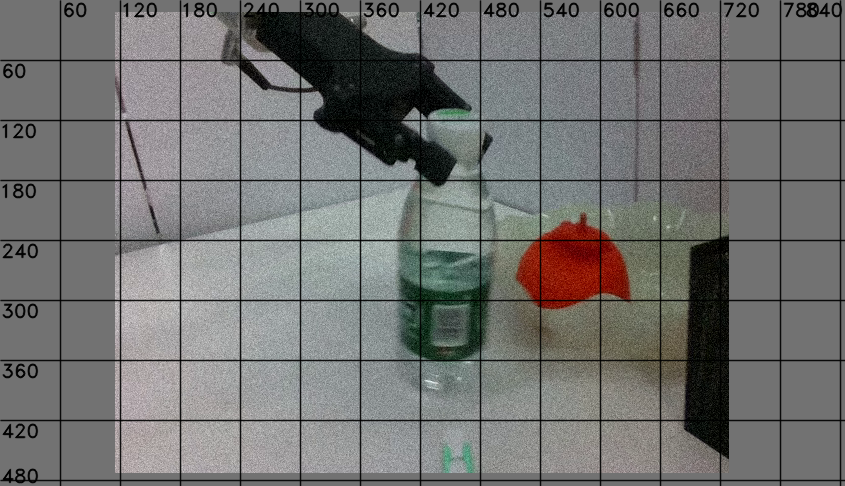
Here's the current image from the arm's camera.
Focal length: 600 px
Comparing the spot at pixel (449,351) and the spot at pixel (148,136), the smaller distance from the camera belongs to the spot at pixel (449,351).
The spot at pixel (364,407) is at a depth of 38.5 centimeters.
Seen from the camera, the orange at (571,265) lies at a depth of 43.7 centimeters.
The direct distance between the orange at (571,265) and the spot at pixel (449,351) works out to 12.0 centimeters.
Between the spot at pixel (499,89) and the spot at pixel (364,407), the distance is 45.3 centimeters.
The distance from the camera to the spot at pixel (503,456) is 32.8 centimeters.
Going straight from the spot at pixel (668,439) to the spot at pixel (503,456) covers 9.0 centimeters.
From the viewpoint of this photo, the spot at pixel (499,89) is 71.1 centimeters away.
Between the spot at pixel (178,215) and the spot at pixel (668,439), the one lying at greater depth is the spot at pixel (178,215).
